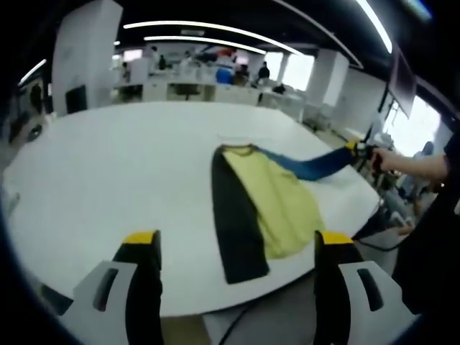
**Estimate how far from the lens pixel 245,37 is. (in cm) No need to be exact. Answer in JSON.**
{"estimate_cm": 483}

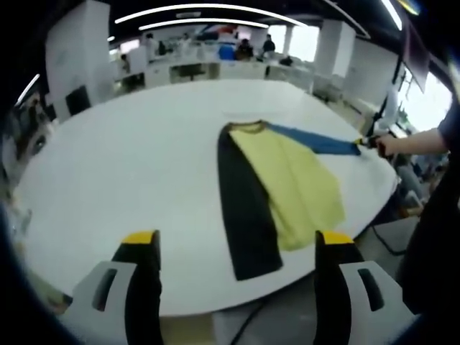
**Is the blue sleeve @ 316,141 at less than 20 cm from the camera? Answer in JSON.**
{"estimate": false}

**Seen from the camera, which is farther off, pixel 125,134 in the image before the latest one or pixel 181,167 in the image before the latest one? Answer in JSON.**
{"estimate": "pixel 125,134 in the image before the latest one"}

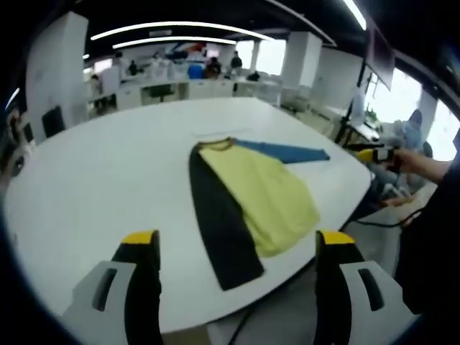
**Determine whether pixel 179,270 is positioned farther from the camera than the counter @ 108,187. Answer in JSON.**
{"estimate": false}

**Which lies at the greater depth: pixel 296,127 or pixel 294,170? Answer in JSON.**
{"estimate": "pixel 296,127"}

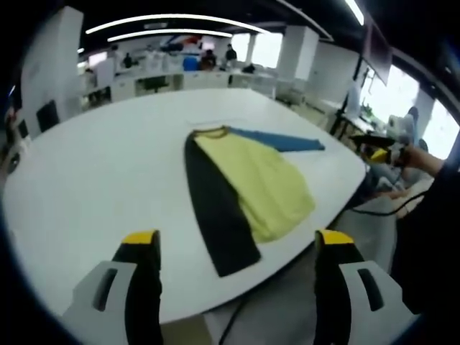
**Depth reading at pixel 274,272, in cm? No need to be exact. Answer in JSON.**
{"estimate_cm": 23}

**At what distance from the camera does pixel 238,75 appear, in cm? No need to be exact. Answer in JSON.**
{"estimate_cm": 267}

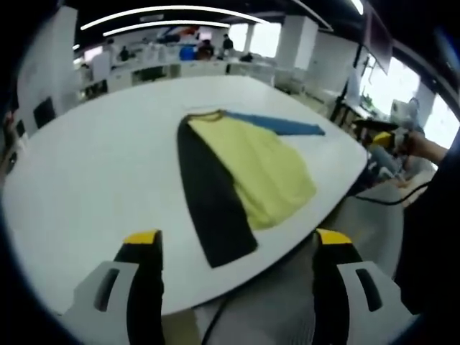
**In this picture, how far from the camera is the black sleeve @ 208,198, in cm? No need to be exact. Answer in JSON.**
{"estimate_cm": 28}

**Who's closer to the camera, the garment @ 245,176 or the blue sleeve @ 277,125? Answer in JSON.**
{"estimate": "garment"}

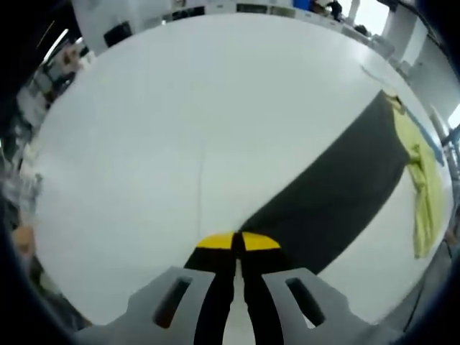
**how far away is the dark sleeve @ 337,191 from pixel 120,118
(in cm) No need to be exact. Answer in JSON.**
{"estimate_cm": 32}

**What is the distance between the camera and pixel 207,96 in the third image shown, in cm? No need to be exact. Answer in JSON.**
{"estimate_cm": 233}

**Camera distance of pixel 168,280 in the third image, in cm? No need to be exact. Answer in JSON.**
{"estimate_cm": 20}

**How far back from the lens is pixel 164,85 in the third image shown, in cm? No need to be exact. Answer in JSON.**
{"estimate_cm": 259}

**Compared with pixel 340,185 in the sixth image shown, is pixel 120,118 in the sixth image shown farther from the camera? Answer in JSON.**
{"estimate": true}

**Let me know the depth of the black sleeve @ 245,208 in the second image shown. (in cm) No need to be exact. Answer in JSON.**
{"estimate_cm": 31}

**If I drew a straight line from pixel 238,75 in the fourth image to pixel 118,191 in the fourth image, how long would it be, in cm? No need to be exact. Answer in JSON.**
{"estimate_cm": 308}

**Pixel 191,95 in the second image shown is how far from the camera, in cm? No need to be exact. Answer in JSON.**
{"estimate_cm": 74}

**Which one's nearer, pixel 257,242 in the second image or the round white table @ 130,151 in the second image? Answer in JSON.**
{"estimate": "pixel 257,242 in the second image"}

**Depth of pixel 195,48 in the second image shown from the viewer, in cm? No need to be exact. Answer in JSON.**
{"estimate_cm": 171}

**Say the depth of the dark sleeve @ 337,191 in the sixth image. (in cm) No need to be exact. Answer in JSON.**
{"estimate_cm": 13}

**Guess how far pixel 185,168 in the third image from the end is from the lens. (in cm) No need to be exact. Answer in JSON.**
{"estimate_cm": 39}

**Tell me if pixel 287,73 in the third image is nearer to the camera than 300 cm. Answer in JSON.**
{"estimate": false}

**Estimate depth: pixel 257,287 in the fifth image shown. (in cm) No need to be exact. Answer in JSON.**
{"estimate_cm": 18}

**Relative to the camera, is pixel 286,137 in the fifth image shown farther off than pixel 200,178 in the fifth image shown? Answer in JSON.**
{"estimate": true}

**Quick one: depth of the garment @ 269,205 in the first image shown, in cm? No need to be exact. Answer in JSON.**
{"estimate_cm": 38}

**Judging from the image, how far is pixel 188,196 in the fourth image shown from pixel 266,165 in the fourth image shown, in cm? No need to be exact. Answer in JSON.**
{"estimate_cm": 25}

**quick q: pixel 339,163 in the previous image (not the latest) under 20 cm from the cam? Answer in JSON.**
{"estimate": false}

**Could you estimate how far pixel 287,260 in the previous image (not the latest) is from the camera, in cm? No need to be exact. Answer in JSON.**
{"estimate_cm": 22}

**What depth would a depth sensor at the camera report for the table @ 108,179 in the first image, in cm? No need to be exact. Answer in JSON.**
{"estimate_cm": 33}

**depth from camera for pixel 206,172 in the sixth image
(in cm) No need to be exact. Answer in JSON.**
{"estimate_cm": 15}

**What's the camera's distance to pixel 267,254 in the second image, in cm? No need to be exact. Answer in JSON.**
{"estimate_cm": 25}

